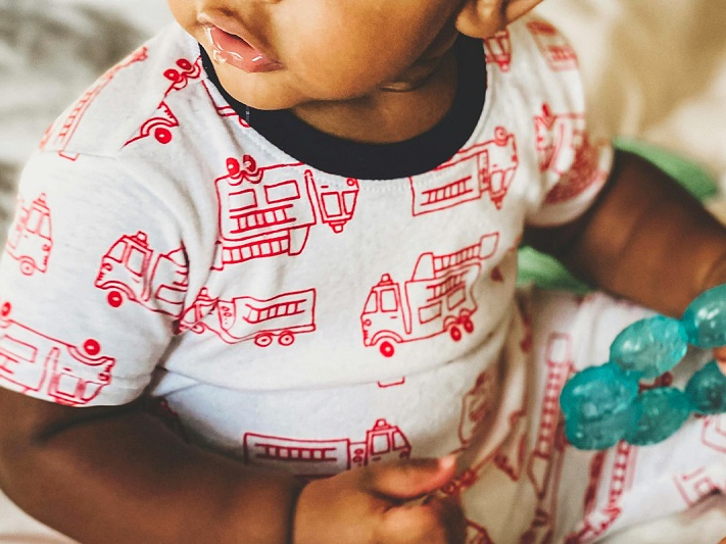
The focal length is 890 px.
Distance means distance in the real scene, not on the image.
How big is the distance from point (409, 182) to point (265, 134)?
93 millimetres

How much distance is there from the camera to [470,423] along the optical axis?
1.99 feet

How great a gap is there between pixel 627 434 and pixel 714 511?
3.6 inches

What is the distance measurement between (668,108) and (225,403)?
678 mm

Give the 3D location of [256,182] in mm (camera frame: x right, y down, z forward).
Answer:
(-59, -50, 490)

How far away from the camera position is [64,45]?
90 cm

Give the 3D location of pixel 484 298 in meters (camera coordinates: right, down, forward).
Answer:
(0.08, 0.02, 0.60)

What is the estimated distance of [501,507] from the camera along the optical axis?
62 cm

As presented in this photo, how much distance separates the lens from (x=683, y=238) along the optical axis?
69 cm

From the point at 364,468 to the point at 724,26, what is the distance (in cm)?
80

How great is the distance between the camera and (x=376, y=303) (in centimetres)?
54

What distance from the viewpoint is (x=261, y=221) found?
0.49 meters

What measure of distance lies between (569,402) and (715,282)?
0.56ft

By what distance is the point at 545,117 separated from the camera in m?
0.61

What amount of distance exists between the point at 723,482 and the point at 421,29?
0.40 meters

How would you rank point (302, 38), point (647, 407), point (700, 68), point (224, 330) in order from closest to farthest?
1. point (302, 38)
2. point (224, 330)
3. point (647, 407)
4. point (700, 68)

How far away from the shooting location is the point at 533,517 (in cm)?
65

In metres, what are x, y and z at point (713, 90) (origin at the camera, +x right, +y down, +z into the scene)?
(0.40, -0.21, 1.01)

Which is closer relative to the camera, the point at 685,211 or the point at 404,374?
the point at 404,374

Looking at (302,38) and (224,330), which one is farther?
(224,330)

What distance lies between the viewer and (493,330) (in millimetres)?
619

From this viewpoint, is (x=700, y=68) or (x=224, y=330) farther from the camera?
(x=700, y=68)

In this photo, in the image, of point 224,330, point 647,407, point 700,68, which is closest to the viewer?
point 224,330
